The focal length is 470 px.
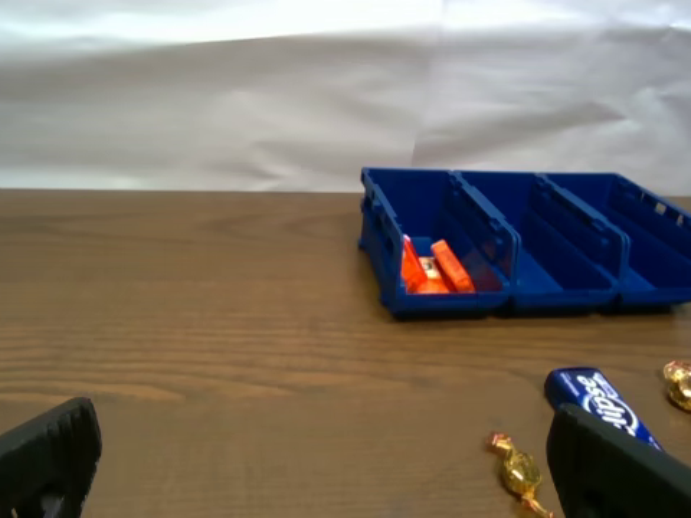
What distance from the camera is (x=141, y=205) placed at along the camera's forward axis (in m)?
0.554

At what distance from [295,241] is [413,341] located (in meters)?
0.190

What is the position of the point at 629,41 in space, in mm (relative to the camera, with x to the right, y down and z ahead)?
(346, -266, 591)

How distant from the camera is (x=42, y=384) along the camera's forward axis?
1.008 feet

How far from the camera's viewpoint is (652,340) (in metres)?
0.423

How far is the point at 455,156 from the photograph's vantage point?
0.636 metres

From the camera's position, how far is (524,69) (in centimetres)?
58.8

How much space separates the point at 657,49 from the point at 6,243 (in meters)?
0.788

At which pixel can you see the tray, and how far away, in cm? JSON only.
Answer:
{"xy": [540, 294], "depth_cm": 40.8}

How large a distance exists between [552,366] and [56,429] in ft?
1.222

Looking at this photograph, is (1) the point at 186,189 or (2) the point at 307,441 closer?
(2) the point at 307,441

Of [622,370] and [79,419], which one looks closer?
[79,419]

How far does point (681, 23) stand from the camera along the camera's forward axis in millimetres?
591

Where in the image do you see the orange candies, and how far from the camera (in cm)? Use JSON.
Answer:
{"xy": [432, 266], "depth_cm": 45.1}

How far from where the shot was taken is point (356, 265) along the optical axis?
48.2 cm

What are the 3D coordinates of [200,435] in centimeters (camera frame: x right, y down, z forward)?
(-9.2, 11.2, 28.9)

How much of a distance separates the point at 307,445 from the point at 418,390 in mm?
94

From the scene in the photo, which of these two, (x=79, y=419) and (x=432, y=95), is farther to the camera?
(x=432, y=95)

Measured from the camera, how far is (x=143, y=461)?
0.882 ft
